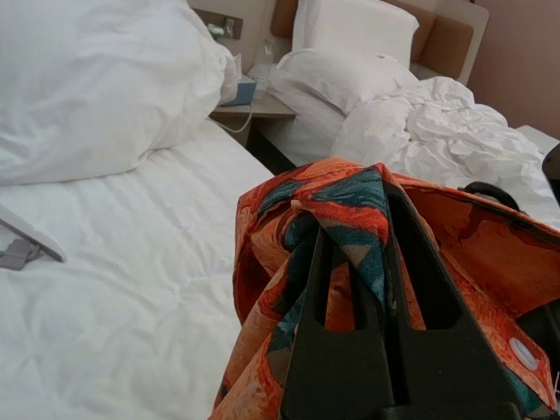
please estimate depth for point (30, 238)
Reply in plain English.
The distance between the lens and point (30, 238) is 27.4 in.
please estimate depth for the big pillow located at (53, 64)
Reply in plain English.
The distance between the lens and the big pillow located at (53, 64) is 32.5 in.
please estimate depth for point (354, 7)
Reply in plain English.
The distance between the lens and point (354, 7) is 73.7 in.
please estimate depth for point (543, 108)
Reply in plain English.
The distance between the lens and point (543, 108) is 83.5 in.
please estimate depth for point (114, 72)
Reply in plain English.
The distance between the lens and point (114, 72) is 35.6 in.
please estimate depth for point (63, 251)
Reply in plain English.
The distance between the lens and point (63, 251) is 27.7 in.
